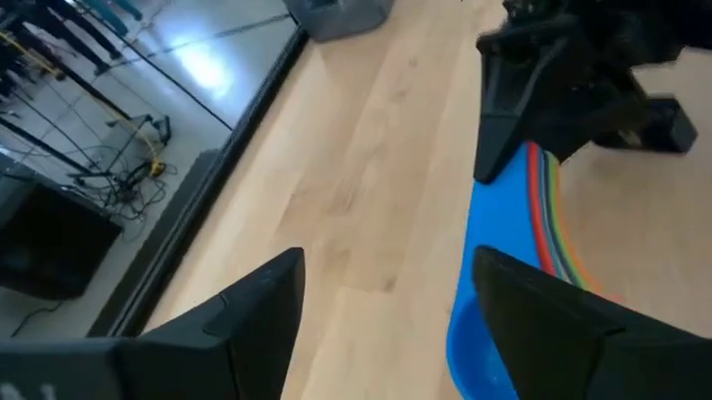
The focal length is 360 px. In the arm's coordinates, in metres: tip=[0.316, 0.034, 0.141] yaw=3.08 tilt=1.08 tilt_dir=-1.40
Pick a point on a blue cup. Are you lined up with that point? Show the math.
Blue cup: at (478, 347)
Going straight down, the gripper lands at: (474, 379)
Gap right in the image ≈ 0.013 m
Gap up in the image ≈ -0.002 m
Image right, in the arm's axes = (cos(yaw), sin(yaw)) = (cos(3.08), sin(3.08)) = (-0.998, 0.062)
Image up, in the arm's axes = (-sin(yaw), cos(yaw)) = (-0.062, -0.998)
Move = gap right * image right + gap up * image up = 0.013 * (-0.998, 0.062) + (-0.002) * (-0.062, -0.998) = (-0.013, 0.003) m
Target = tip + move = (0.316, 0.034) + (-0.013, 0.003) = (0.303, 0.037) m
Distance to move = sqrt((-0.013)^2 + 0.003^2) = 0.013 m
Lined up (within 0.02 m)? 0.013 < 0.02, so yes
